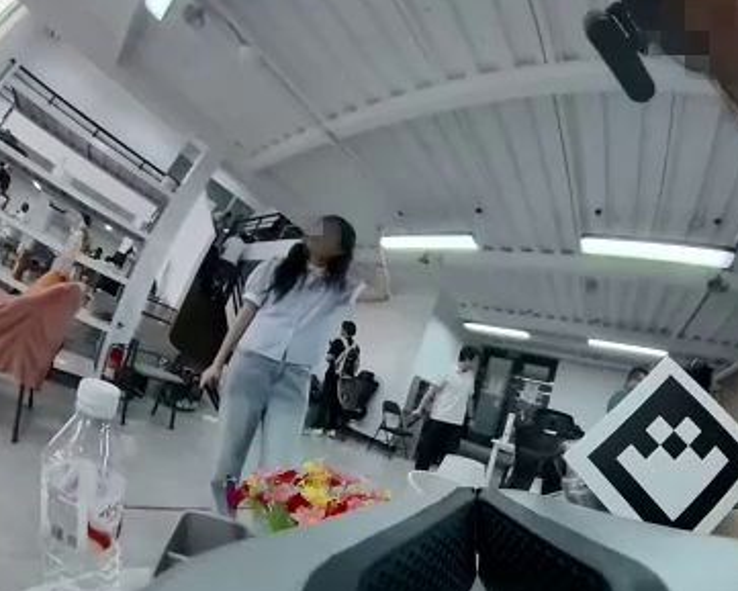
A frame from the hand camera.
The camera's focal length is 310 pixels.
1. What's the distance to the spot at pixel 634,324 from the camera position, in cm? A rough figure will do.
340cm, roughly.
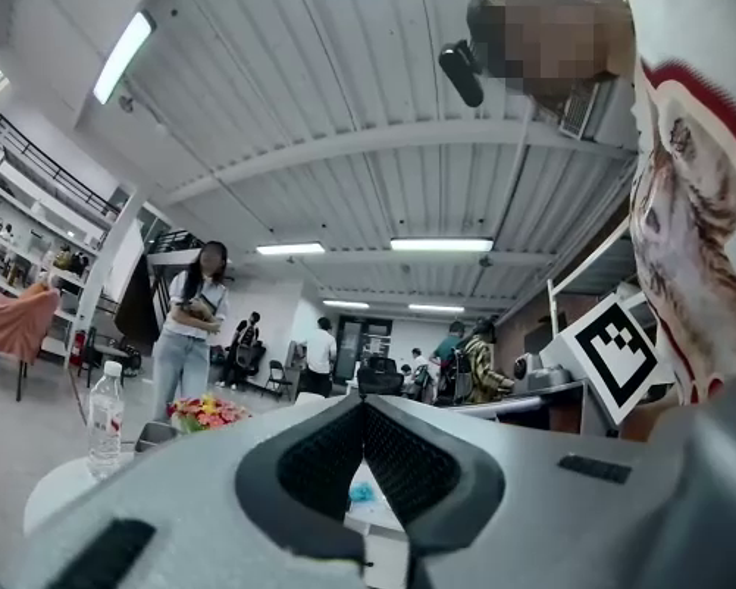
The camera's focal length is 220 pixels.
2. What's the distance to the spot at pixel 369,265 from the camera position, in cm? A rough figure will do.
426cm, roughly.
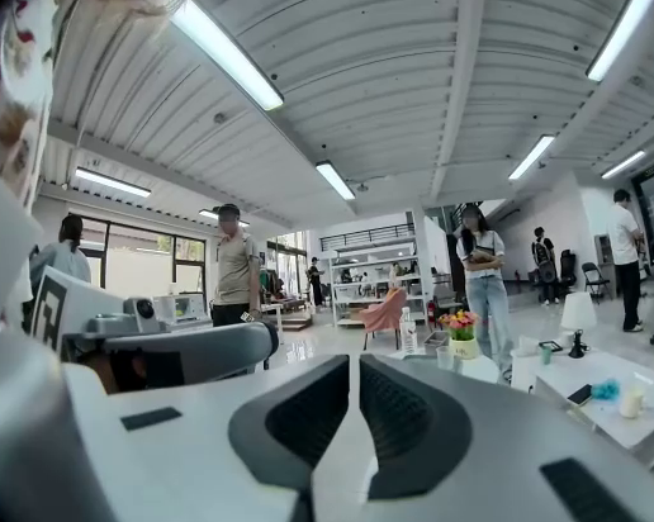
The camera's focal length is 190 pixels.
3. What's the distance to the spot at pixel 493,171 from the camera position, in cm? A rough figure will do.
276cm, roughly.
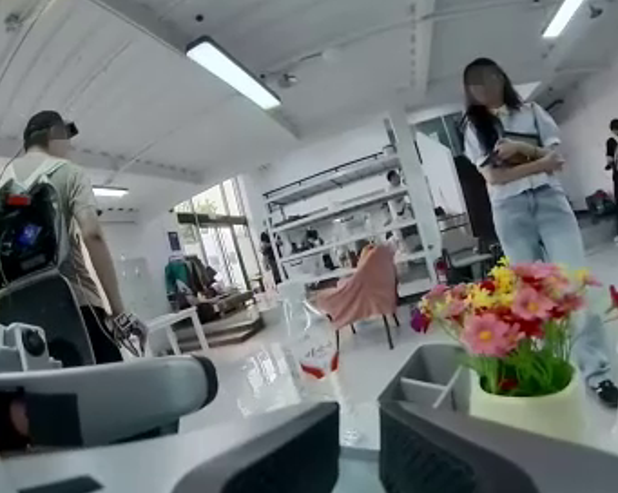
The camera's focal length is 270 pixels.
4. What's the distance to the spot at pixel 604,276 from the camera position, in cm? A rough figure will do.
181cm, roughly.
